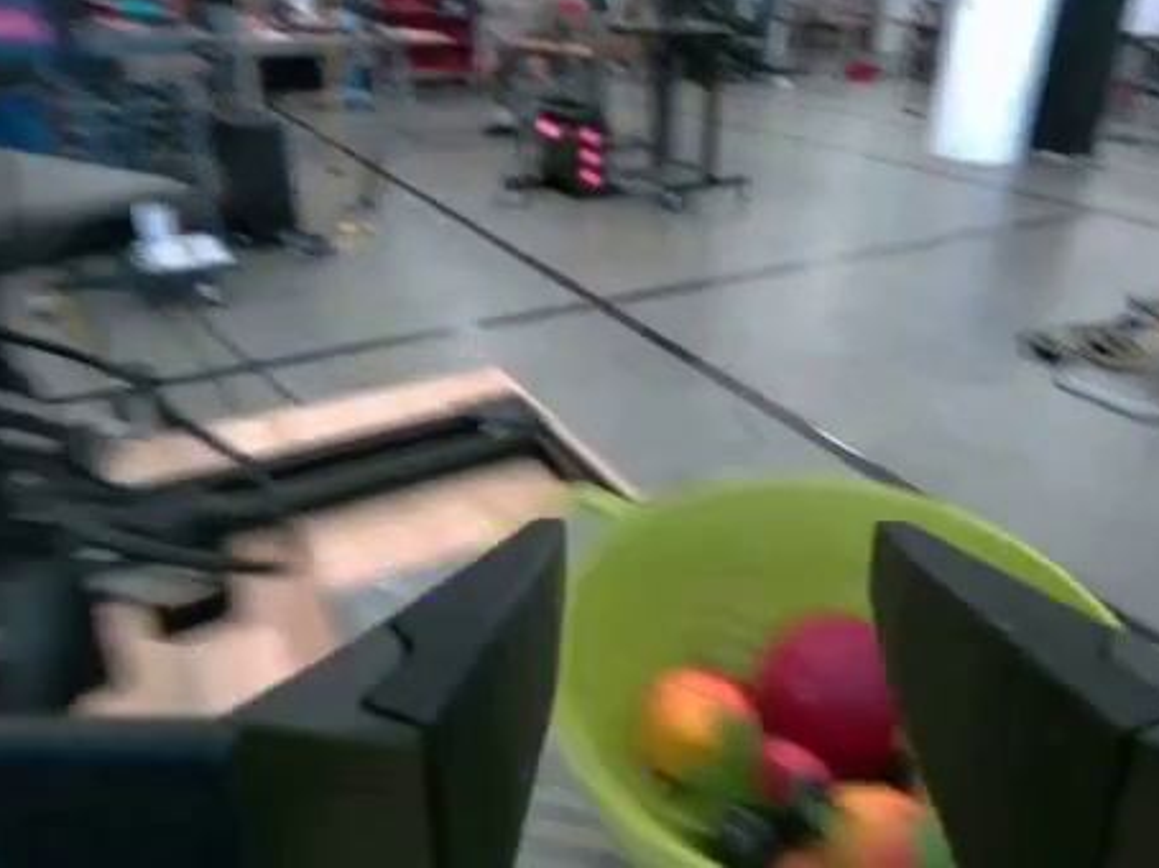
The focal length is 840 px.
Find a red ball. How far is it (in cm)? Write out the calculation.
Pixel: (825, 703)
Edges: (825, 616), (825, 764)
Apparent size = 764 - 616 = 148 px
Real size ≈ 4.2 cm
Distance = focal length · real size / apparent size = 840 · 4.2 / 148 = 23.8 cm
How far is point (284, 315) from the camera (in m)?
3.223
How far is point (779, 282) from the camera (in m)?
3.799
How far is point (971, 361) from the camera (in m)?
3.107
